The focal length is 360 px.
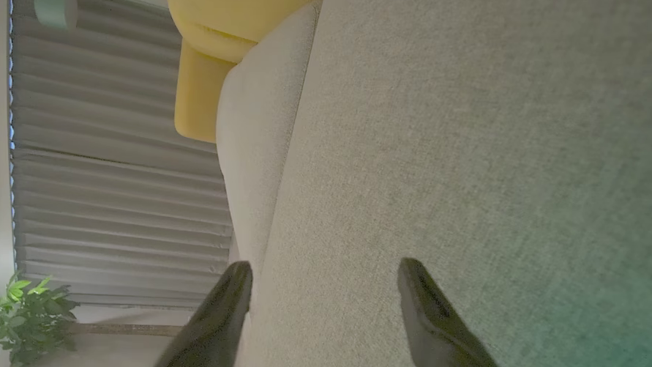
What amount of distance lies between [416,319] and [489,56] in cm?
10.2

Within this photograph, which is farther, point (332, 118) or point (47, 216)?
point (47, 216)

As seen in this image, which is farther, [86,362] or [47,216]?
[47,216]

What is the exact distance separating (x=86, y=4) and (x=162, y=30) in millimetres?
619

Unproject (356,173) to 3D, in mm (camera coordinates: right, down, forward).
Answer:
(17, -5, 214)

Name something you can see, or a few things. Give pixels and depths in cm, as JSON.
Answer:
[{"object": "paler grey cushion", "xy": [250, 139], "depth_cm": 75.4}, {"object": "grey sofa seat", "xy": [509, 132], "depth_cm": 12.4}]

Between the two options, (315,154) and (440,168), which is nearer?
(440,168)

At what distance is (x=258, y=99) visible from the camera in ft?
2.480

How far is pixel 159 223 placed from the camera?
3.689 metres

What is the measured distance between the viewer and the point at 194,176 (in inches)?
144.87

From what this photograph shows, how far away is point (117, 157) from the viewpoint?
346.5 centimetres

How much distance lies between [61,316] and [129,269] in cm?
83.9

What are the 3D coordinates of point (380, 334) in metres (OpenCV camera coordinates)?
(0.026, 0.070, 0.161)

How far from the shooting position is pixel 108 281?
12.048 feet

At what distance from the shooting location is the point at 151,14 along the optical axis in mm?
3329

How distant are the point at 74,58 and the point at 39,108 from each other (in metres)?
0.548

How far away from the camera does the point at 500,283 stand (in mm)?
114

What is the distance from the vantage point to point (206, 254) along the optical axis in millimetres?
3882
